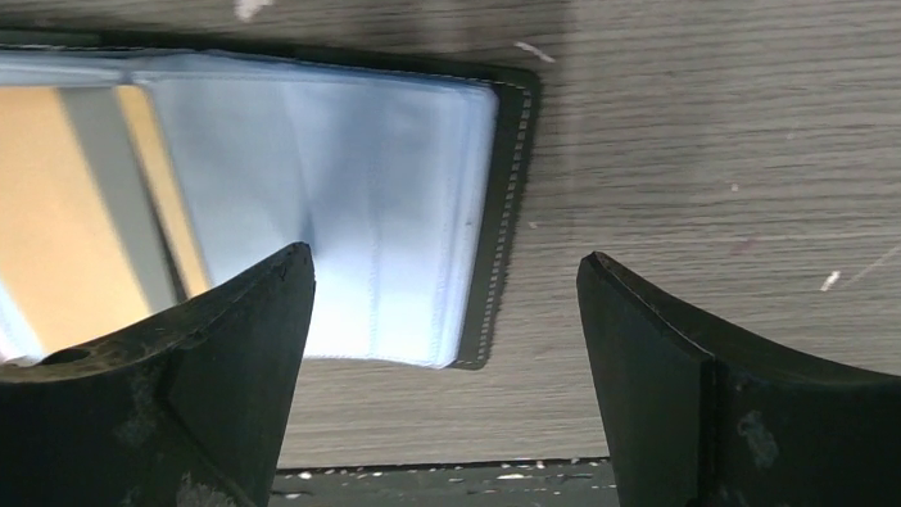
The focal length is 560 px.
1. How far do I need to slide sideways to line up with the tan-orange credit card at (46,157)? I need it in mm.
Estimate: 92 millimetres left.
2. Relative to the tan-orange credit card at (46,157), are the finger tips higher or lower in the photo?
The finger tips are lower in the photo.
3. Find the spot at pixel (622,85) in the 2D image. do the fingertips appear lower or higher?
In the 2D image, the fingertips appear lower than the spot at pixel (622,85).
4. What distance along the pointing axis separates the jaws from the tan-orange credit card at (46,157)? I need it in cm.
0.6 centimetres ahead.
